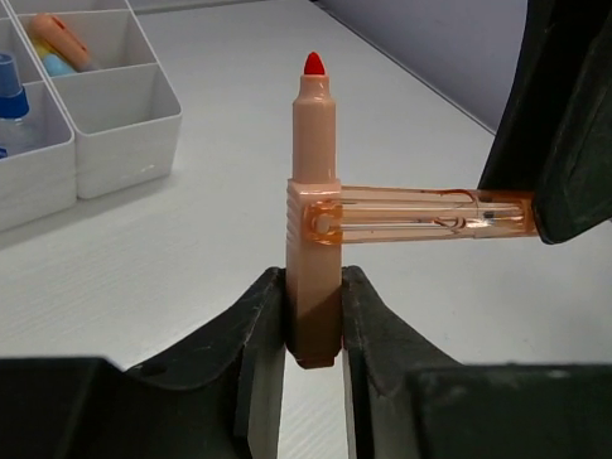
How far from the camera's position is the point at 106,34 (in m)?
0.43

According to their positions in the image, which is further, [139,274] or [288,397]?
[139,274]

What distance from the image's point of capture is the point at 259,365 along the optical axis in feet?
0.25

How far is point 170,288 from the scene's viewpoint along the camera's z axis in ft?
1.28

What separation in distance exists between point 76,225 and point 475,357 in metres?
0.35

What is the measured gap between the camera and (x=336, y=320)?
0.10m

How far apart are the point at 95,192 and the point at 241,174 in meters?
0.14

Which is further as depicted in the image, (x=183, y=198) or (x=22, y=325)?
(x=183, y=198)

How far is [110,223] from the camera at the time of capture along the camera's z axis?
1.359 feet

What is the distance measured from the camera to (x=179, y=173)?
475 millimetres

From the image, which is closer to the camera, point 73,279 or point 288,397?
point 288,397

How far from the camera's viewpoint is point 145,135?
411mm

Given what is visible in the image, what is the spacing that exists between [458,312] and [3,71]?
402 mm

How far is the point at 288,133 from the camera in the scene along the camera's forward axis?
56.8 cm

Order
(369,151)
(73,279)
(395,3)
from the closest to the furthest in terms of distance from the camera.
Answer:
1. (73,279)
2. (369,151)
3. (395,3)

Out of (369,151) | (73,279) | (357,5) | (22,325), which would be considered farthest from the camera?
(357,5)

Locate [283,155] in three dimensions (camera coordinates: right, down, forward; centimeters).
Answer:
(-2.4, -8.0, 53.7)

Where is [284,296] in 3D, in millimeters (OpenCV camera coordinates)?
(-5, 15, 114)

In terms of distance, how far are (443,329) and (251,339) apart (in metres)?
0.38

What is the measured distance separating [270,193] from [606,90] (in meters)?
0.39

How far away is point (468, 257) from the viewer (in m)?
0.51

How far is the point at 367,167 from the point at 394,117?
0.13 metres

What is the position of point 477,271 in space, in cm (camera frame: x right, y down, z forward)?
(17.7, 4.4, 50.1)
